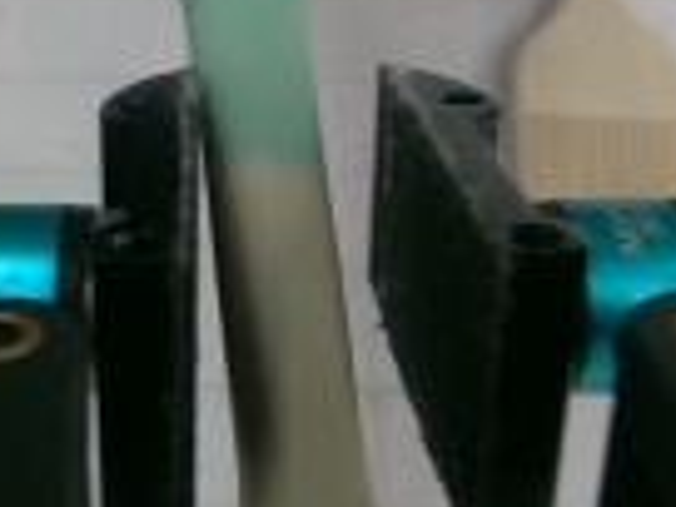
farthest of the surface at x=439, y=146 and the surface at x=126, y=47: The surface at x=126, y=47
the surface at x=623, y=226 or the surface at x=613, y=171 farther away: The surface at x=613, y=171
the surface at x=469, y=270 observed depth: 8 cm
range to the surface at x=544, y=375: 8 cm
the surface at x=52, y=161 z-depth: 20 cm
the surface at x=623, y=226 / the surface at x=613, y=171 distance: 12 cm
